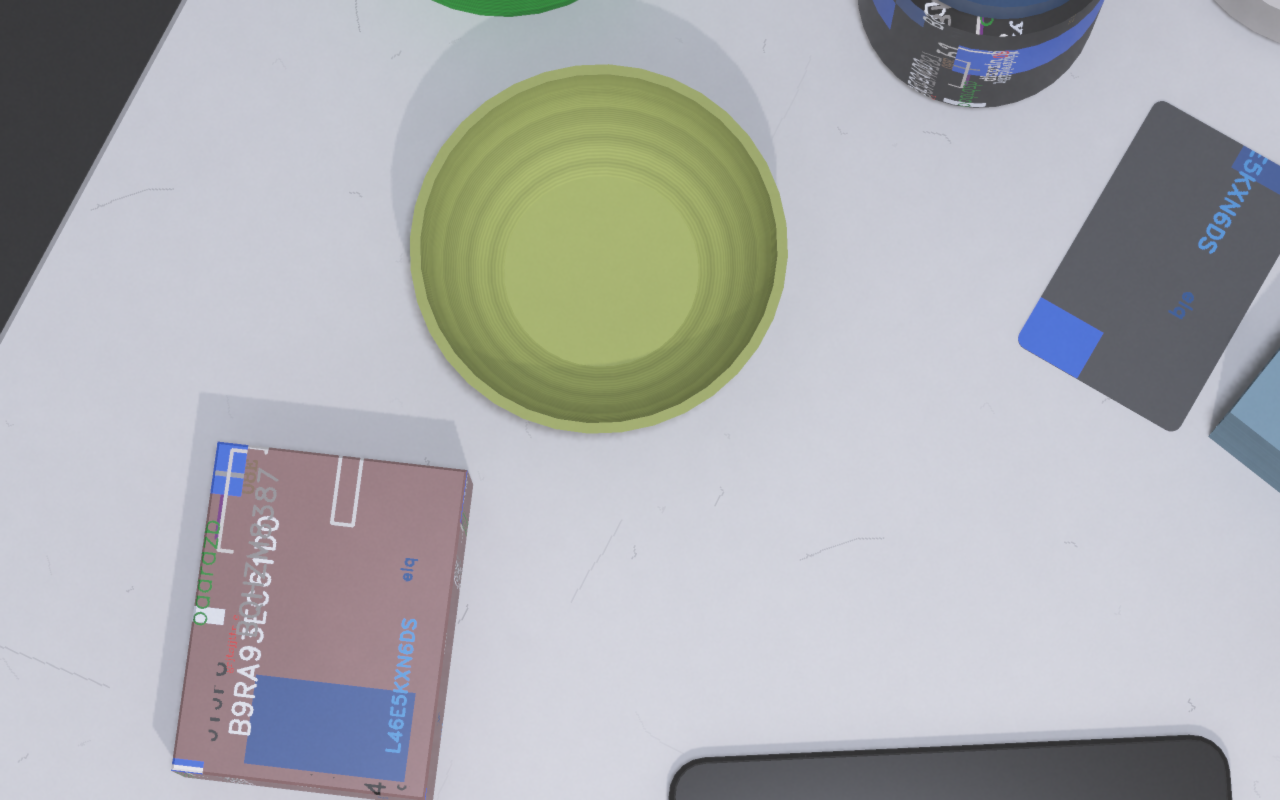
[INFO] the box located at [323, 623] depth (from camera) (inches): 37.7
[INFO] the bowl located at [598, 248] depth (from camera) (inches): 39.4
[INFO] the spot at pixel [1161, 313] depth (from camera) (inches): 39.3
